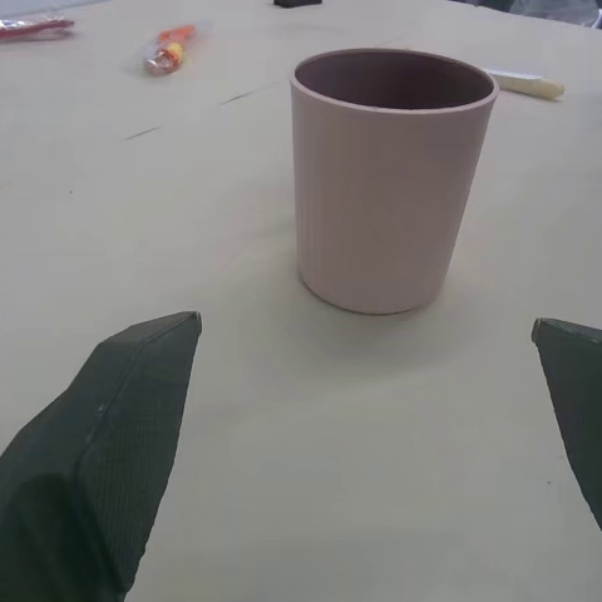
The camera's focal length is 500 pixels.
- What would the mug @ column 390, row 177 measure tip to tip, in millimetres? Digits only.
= 111
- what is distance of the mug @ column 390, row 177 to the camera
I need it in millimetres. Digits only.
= 173
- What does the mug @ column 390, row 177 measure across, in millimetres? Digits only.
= 69
